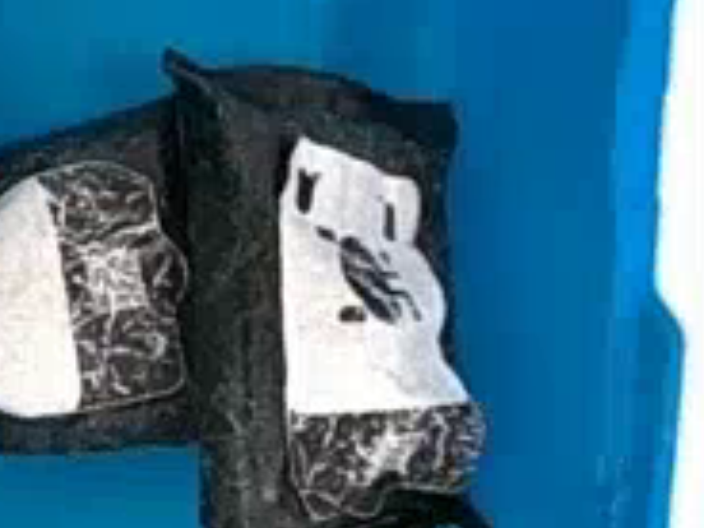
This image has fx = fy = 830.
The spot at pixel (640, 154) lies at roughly 21.2 cm from the camera.
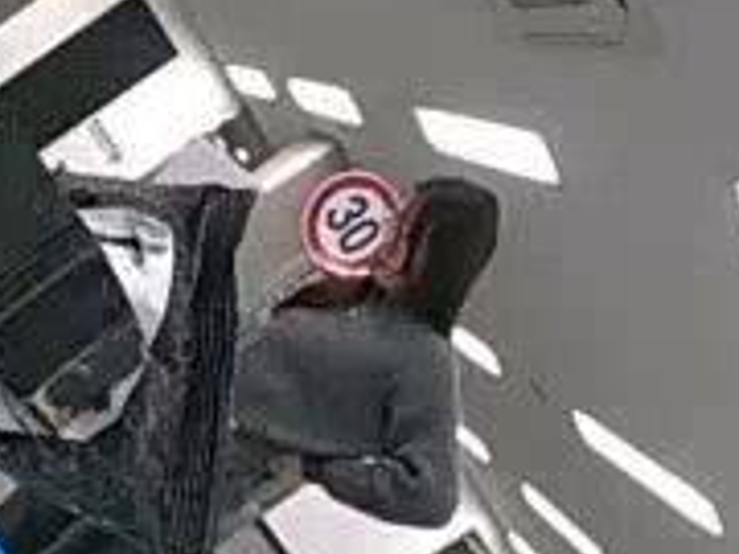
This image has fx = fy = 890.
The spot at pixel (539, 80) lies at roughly 373.6 cm from the camera.
